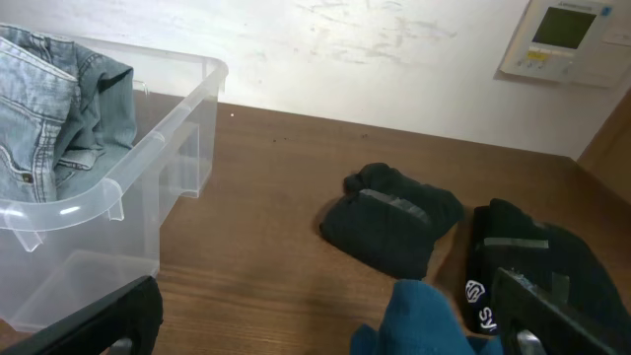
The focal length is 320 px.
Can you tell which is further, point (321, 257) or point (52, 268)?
point (321, 257)

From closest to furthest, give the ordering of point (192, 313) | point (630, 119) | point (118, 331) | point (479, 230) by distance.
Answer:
1. point (118, 331)
2. point (192, 313)
3. point (479, 230)
4. point (630, 119)

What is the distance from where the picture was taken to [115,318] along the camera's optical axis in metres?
0.072

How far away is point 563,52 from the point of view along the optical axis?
1.781 ft

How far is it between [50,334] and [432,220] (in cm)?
34.1

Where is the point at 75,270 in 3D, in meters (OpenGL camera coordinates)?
(-0.146, -0.058, -0.195)

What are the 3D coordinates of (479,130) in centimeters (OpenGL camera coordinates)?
(33.5, 9.2, -63.8)

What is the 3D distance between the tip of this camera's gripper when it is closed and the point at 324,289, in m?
0.210

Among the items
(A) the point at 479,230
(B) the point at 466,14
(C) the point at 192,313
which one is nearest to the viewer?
(C) the point at 192,313

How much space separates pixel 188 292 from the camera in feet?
0.880

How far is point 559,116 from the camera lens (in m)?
0.621

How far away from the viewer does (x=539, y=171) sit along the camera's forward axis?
58.8 cm

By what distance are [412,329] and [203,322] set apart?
0.167m

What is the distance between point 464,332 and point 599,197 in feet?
1.494

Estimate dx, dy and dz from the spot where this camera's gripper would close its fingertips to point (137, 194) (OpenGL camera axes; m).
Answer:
(-0.116, 0.023, -0.117)

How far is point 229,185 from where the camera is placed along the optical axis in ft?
1.308

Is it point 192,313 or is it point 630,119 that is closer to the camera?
point 192,313

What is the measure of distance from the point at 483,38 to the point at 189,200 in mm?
537

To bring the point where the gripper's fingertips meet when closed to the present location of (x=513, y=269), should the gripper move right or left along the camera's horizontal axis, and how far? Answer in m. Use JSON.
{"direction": "right", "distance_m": 0.181}

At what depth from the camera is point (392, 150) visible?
0.557m

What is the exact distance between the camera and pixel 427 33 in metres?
0.538

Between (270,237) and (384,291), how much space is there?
0.126 metres

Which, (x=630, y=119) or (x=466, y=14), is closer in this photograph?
(x=466, y=14)

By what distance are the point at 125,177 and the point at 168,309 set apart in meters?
0.109

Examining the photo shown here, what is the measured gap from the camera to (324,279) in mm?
302

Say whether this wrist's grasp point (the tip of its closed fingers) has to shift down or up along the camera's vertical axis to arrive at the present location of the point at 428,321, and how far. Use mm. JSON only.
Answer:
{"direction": "down", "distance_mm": 38}

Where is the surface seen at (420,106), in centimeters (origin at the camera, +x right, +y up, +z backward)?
(20.7, 13.3, -61.2)
